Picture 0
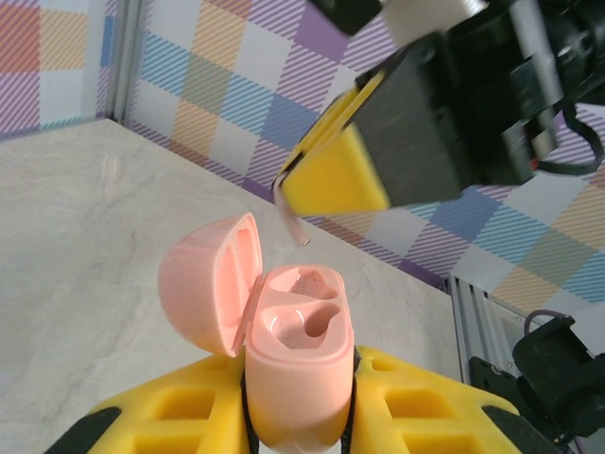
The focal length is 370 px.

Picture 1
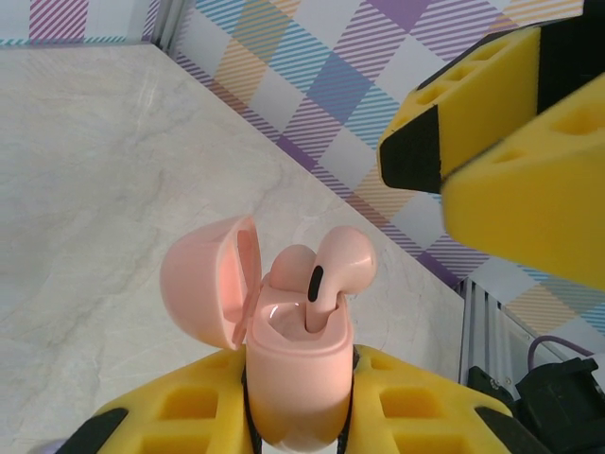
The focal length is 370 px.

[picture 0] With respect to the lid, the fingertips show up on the right side of the frame.
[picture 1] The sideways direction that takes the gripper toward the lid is left.
